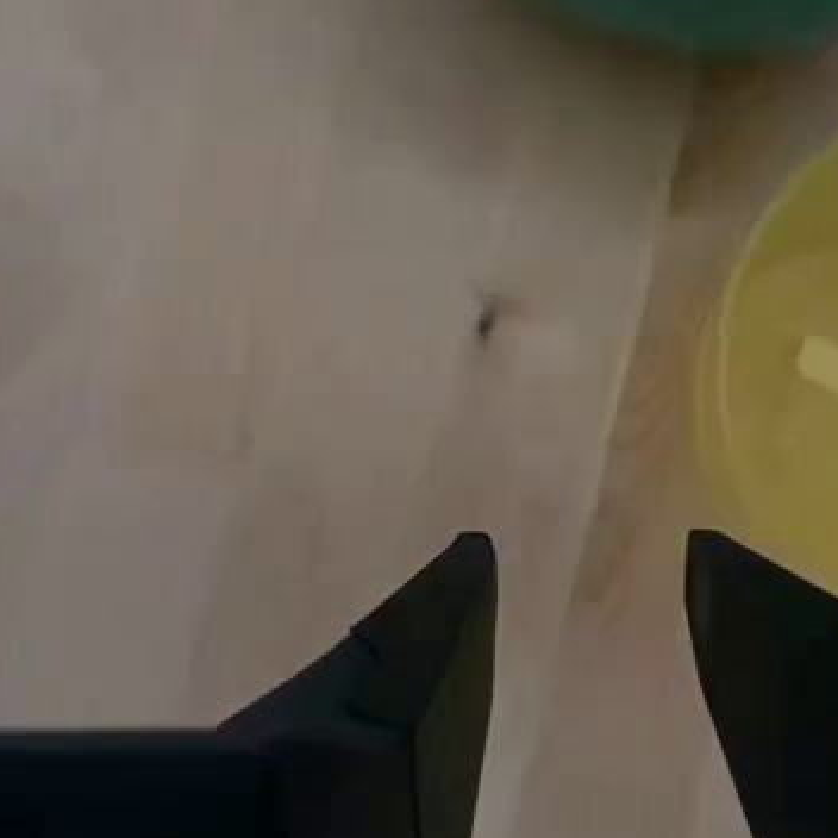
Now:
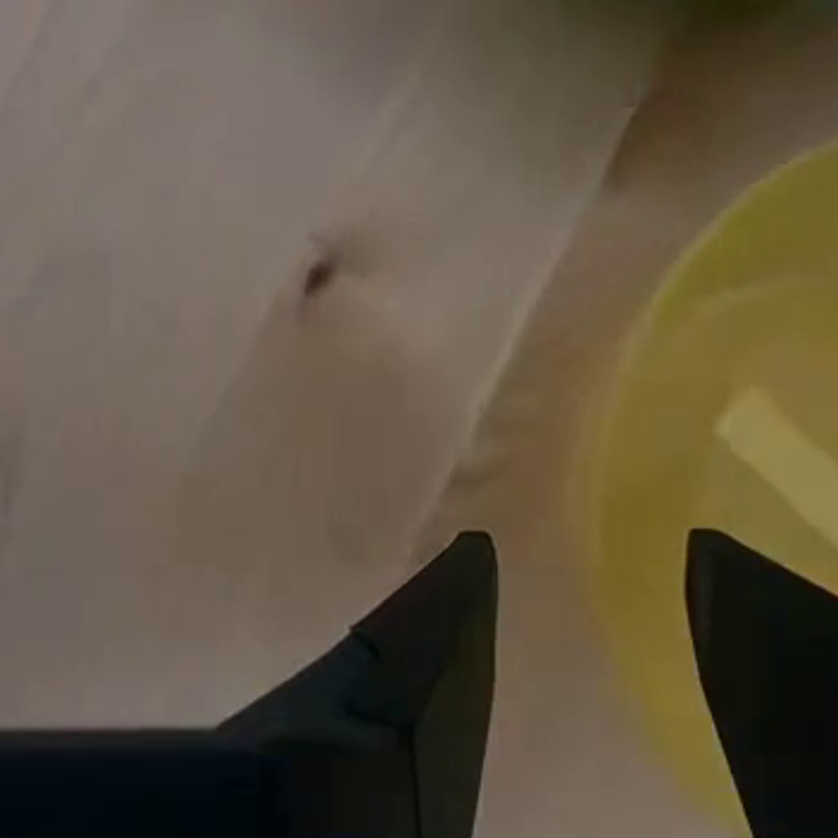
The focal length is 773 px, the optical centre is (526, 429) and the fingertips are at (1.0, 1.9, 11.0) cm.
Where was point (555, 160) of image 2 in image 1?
[629, 200]
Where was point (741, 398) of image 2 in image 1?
[808, 344]
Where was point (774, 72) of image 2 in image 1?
[778, 98]
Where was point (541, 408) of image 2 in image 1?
[662, 383]
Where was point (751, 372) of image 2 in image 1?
[813, 324]
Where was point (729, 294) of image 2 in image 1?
[783, 268]
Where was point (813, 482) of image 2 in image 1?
out of view
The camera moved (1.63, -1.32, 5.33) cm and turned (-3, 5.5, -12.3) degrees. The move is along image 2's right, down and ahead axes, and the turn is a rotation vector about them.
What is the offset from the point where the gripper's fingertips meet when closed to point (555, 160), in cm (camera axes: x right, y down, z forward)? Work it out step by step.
Match in image 1: (629, 200)
Lens distortion: small
Corrected for the turn = (629, 200) rotated by (3, -5.5, 12.3) degrees = (607, 178)
Shift in x = 607 − 555 = 52 px
Pixels from centre = 607 − 526 = 81 px
Depth = (focal length × move right − pixels from centre × move ahead) ÷ shift = (773 × 1.63 − 81 × 5.33) ÷ 52 = (1259.99 − 431.73) ÷ 52 = 828.26 ÷ 52 = 15.9 cm
Right of the camera = (x − centre x) × depth ÷ focal length = (555 − 526) × 15.9 ÷ 773 = 0.6 cm
Down from the camera = (y − centre y) × depth ÷ focal length = (160 − 429) × 15.9 ÷ 773 = -5.5 cm
From the fingertips = (right, down, depth) − fingertips = (0.6, -5.5, 15.9) − (1.0, 1.9, 11.0) = (-0.4, -7.4, 4.9) cm
Between the fingers? no
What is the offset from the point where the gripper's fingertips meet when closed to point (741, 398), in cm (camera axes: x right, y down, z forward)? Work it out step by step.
Match in image 1: (808, 344)
Lens distortion: small
Corrected for the turn = (808, 344) rotated by (3, -5.5, 12.3) degrees = (744, 359)
Shift in y = 359 − 398 = -39 px
Pixels from centre = 359 − 429 = -70 px
Depth = (focal length × move down − pixels from centre × move ahead) ÷ shift = (773 × (-1.32) − (-70) × 5.33) ÷ (-39) = (-1020.36 − (-373.1)) ÷ (-39) = -647.26 ÷ (-39) = 16.6 cm
Right of the camera = (x − centre x) × depth ÷ focal length = (741 − 526) × 16.6 ÷ 773 = 4.6 cm
Down from the camera = (y − centre y) × depth ÷ focal length = (398 − 429) × 16.6 ÷ 773 = -0.7 cm
From the fingertips = (right, down, depth) − fingertips = (4.6, -0.7, 16.6) − (1.0, 1.9, 11.0) = (3.6, -2.6, 5.6) cm
Between the fingers? no
